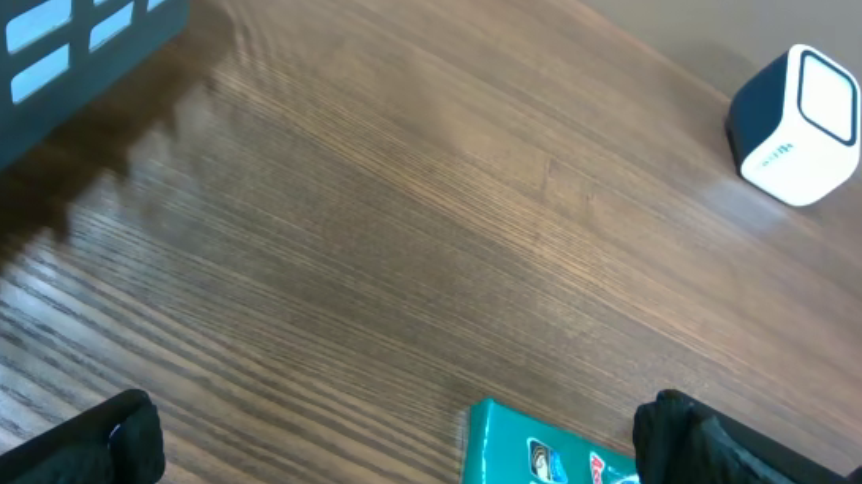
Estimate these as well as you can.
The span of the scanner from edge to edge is 126 mm.
